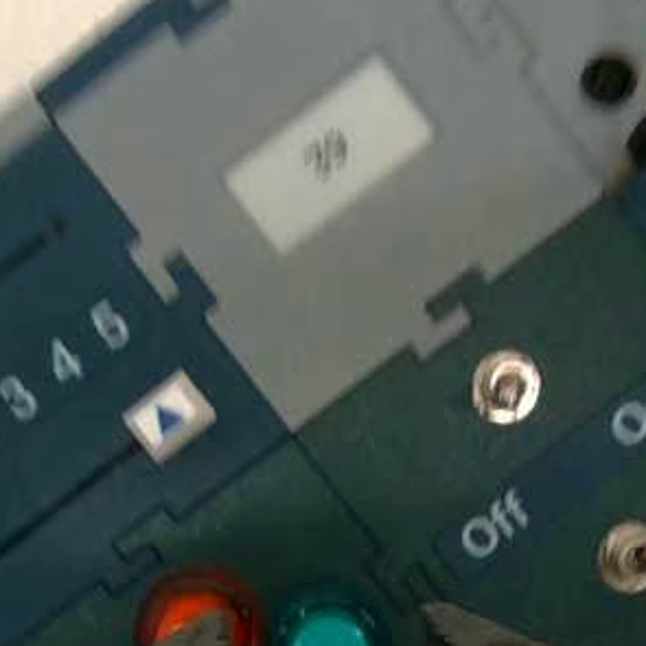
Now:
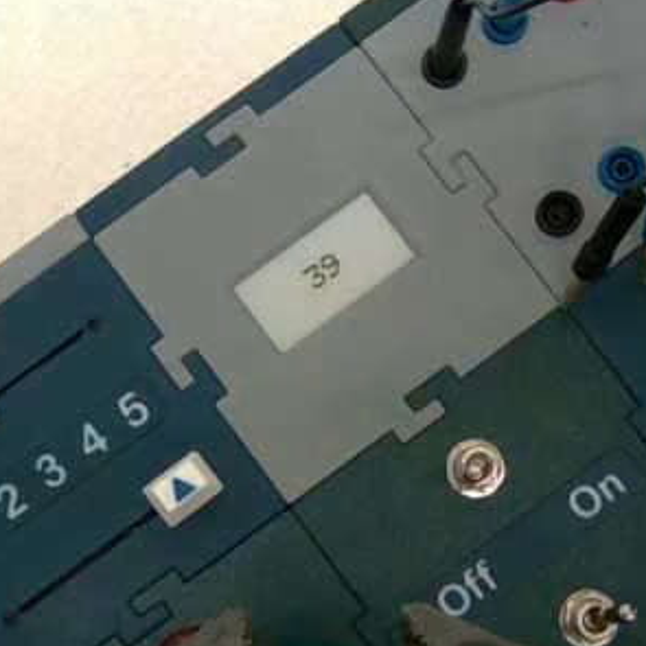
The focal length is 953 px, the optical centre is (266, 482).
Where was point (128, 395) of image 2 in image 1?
[103, 308]
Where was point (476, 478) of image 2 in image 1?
[506, 399]
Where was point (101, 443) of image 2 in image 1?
[74, 365]
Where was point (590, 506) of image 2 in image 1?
[636, 429]
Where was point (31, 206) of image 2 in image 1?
out of view
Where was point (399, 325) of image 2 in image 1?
[418, 219]
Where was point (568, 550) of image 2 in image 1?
[610, 479]
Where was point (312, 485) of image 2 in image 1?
[317, 410]
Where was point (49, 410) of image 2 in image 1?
[12, 328]
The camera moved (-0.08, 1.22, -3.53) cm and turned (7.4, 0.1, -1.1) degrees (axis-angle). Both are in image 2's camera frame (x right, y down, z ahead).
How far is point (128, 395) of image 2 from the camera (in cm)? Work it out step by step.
Same point in image 1: (103, 308)
Lens distortion: small
With the camera's turn undone = (103, 308) rotated by (-7.4, -0.1, 1.1) degrees = (106, 430)
Shift in y = 430 - 395 = 35 px
Pixels from centre = 430 - 482 = -52 px
Depth = (focal length * move down - pixels from centre * move ahead) / shift = (953 * 1.22 - (-52) * (-3.53)) / 35 = (1162.66 - 183.56) / 35 = 979.1 / 35 = 28.0 cm
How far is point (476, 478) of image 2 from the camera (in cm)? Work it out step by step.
Same point in image 1: (506, 399)
Lens distortion: small
With the camera's turn undone = (506, 399) rotated by (-7.4, -0.1, 1.1) degrees = (504, 527)
Shift in y = 527 - 478 = 49 px
Pixels from centre = 527 - 482 = 45 px
Depth = (focal length * move down - pixels from centre * move ahead) / shift = (953 * 1.22 - 45 * (-3.53)) / 49 = (1162.66 - (-158.85)) / 49 = 1321.51 / 49 = 27.0 cm
